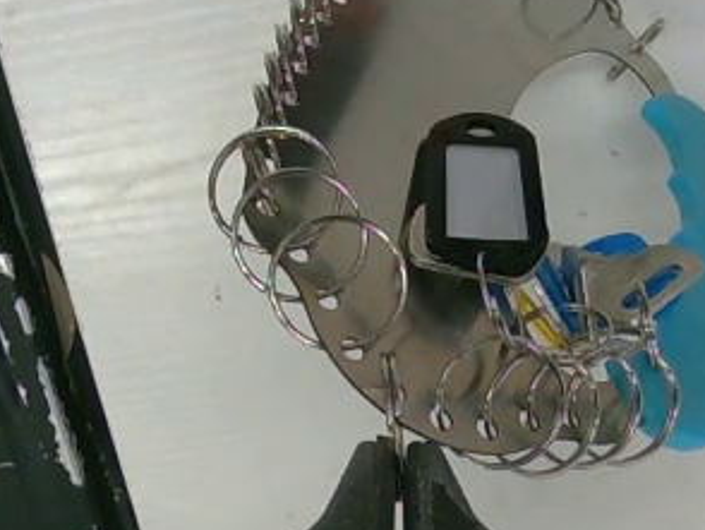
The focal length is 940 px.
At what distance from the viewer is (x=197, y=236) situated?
288 mm

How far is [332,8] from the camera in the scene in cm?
20.7

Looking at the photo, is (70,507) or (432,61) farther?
(70,507)

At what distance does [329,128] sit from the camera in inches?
7.36

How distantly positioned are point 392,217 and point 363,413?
147 millimetres

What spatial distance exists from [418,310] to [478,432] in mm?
23

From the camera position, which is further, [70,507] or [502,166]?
[70,507]

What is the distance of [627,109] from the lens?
0.930ft

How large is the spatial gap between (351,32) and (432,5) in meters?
0.034

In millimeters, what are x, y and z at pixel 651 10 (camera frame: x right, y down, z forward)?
(87, -74, 275)

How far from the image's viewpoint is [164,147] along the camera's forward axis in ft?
0.916

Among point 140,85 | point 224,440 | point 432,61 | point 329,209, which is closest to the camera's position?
point 329,209

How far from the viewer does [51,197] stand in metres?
0.282

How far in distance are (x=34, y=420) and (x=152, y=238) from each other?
72 millimetres

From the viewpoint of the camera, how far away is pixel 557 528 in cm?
33.2

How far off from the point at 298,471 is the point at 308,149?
0.170 m

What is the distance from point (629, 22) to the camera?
0.276m

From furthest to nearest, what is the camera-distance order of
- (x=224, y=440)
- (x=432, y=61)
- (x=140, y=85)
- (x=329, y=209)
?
(x=224, y=440)
(x=140, y=85)
(x=432, y=61)
(x=329, y=209)

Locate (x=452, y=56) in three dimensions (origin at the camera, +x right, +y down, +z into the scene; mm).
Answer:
(24, -49, 226)

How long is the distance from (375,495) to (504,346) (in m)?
0.052

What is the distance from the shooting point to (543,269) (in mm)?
165

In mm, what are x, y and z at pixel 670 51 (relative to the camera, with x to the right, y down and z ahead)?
(95, -63, 279)

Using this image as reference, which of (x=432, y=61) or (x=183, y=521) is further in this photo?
(x=183, y=521)
